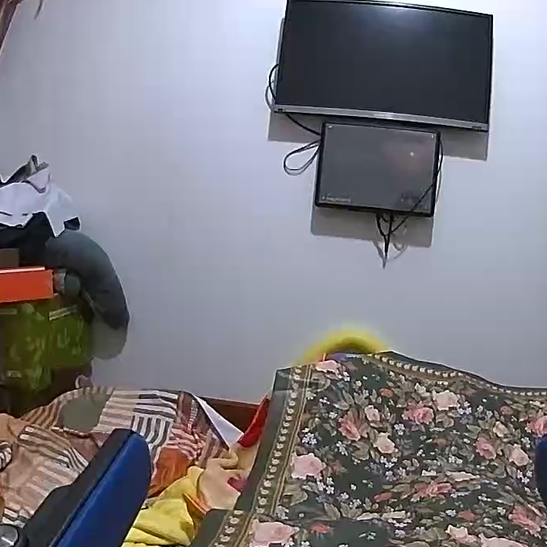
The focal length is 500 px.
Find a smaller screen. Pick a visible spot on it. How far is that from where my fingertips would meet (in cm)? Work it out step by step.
Where the fingertips would meet: pixel (343, 427), depth ≈ 13.1 cm
Smaller screen: pixel (378, 169), depth ≈ 157.9 cm
Forward = object depth − fingertip depth = 157.9 − 13.1 = 144.8 cm
Right of the fingertips ≈ 11.1 cm
Down from the fingertips ≈ -45.3 cm
Distance = √(forward² + right² + down²) = √(144.8² + 11.1² + (-45.3)²) = 152.1 cm
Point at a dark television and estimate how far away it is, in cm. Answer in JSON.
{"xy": [383, 62], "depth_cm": 153.6}
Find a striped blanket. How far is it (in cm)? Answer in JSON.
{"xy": [76, 431], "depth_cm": 101.1}
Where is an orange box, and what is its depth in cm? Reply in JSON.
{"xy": [11, 285], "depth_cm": 129.2}
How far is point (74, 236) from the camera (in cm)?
150.7
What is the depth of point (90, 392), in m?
1.16
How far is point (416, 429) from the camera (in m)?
0.91
